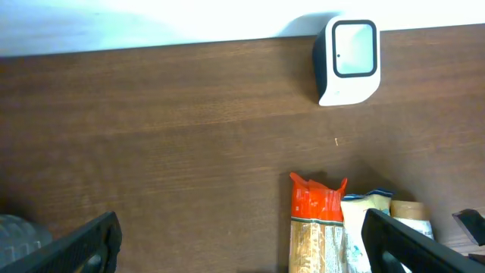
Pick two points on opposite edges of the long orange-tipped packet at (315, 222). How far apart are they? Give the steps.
Real span ≈ 7.5 cm
Edges: (291, 222), (343, 223)
Span in pixels = √((343 - 291)² + (223 - 222)²) = 52 px
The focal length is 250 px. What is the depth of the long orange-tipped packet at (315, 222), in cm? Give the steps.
Depth = focal length × real span / span in pixels = 250 × 7.5 / 52 = 36.1 cm
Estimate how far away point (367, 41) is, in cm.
38.0
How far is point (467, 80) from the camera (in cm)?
48.2
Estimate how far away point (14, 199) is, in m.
0.354
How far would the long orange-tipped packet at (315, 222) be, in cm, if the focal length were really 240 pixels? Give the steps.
Depth = focal length × real span / span in pixels = 240 × 7.5 / 52 = 34.6 cm
